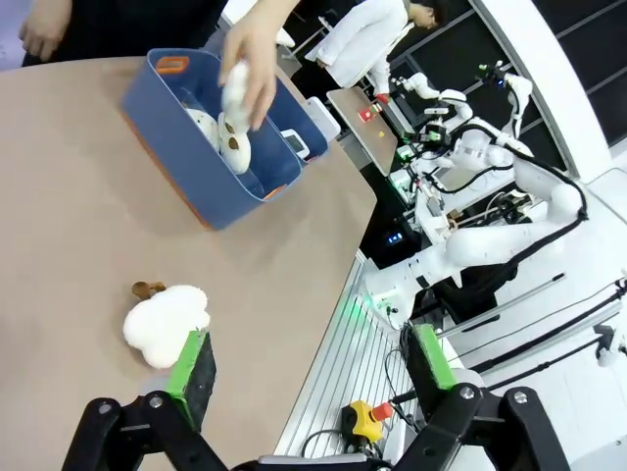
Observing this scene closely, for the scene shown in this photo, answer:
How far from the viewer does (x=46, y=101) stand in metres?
0.334

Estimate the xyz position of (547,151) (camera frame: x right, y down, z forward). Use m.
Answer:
(2.751, -1.048, 3.461)

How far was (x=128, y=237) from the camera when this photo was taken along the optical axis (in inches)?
14.52

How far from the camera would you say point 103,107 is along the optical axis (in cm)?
41.3

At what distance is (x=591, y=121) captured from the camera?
2.892 meters

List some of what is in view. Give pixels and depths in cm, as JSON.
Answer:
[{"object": "tubs", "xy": [186, 166], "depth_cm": 43.9}]

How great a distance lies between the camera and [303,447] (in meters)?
0.599

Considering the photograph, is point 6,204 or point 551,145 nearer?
point 6,204

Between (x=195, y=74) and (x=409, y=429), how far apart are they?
0.944 metres

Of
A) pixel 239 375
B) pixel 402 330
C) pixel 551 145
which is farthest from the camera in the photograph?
pixel 551 145

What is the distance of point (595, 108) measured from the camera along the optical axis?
285.6 centimetres

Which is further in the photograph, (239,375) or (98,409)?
(239,375)

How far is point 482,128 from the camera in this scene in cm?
100.9

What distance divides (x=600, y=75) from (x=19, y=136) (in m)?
4.582

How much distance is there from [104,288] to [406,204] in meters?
1.822

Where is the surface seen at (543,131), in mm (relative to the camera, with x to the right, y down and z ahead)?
(2682, -1267, 3407)

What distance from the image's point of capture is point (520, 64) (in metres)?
3.114

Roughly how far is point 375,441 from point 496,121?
13.152ft
